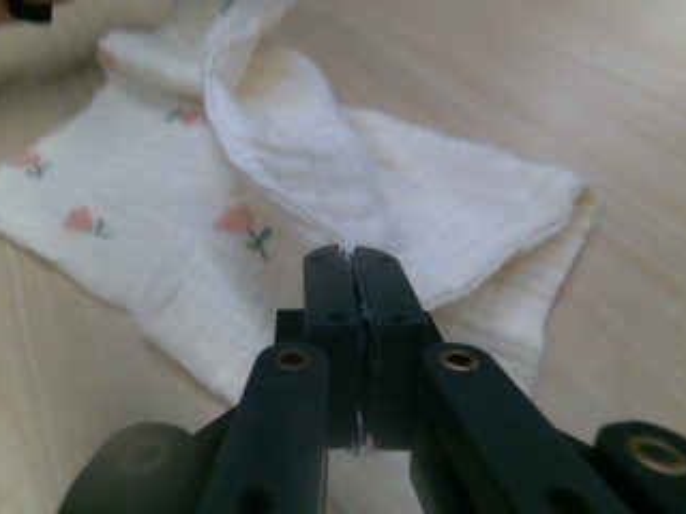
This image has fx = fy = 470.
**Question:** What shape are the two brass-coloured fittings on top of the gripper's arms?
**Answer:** They are round rings with a hole in the middle.

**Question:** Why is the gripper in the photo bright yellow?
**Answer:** It isn't yellow; it's black.

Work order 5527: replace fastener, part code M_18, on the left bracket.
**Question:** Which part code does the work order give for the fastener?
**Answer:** M_18

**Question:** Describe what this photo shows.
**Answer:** A black two-jaw gripper points at a thin, pale piece of fabric lying on a light wood-grain surface. The fabric is partly folded over and has small pink and green prints on it. A small dark object is partly visible in the top left corner.

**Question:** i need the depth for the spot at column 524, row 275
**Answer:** about 16.7 centimetres

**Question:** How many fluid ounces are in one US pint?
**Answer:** 16 fluid ounces

